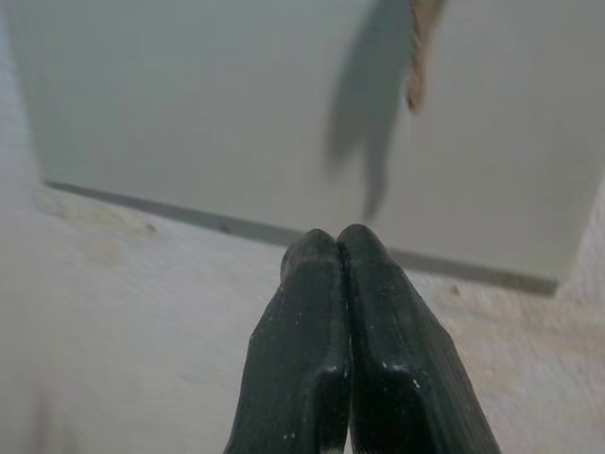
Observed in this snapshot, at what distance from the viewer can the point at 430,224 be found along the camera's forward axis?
14.6 cm

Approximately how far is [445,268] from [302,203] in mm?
64

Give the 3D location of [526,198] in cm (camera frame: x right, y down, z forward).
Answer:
(7.5, -0.8, 12.9)

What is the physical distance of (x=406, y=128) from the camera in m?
0.135

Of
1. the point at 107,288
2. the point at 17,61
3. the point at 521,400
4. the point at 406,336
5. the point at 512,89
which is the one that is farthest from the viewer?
the point at 107,288

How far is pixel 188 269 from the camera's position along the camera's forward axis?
21.4 cm

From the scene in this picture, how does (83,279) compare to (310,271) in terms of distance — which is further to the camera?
(83,279)

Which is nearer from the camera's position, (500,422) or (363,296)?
(363,296)

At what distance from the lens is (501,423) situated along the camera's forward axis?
167 mm

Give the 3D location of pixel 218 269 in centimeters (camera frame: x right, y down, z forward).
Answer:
(-4.5, 2.4, 20.4)

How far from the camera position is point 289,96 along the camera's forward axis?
14.8 cm

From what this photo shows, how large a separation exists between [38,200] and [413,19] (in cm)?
24.8

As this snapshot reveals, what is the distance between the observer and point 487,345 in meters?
0.157

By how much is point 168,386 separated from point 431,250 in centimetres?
21.1

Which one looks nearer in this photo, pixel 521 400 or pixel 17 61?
pixel 521 400

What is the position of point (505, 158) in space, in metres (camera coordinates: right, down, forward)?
(0.067, -0.021, 0.126)

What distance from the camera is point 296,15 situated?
136 millimetres

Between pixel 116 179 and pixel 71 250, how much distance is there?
80 millimetres

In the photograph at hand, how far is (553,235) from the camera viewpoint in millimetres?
130

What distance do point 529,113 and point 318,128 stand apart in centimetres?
7.1

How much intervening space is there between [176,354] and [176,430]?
7.6 centimetres

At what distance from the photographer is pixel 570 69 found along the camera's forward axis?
0.109 m

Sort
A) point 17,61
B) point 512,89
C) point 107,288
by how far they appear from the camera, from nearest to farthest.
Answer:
point 512,89
point 17,61
point 107,288
